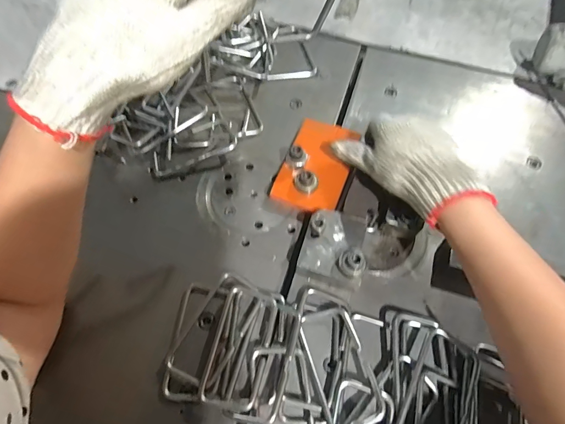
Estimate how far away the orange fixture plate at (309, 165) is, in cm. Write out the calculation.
Edge pixels: (332, 124), (300, 209)
Actual size ~ 11.0 cm
Size in pixels = sqrt((332 - 300)**2 + (209 - 124)**2) = 91 px
Focal length ~ 350 px
Distance = focal length * actual size / size in pixels = 350 * 11.0 / 91 = 42.3 cm
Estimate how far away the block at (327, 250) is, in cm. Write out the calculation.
Edge pixels: (352, 218), (329, 285)
Actual size ~ 7.3 cm
Size in pixels = sqrt((352 - 329)**2 + (285 - 218)**2) = 71 px
Distance = focal length * actual size / size in pixels = 350 * 7.3 / 71 = 36.0 cm
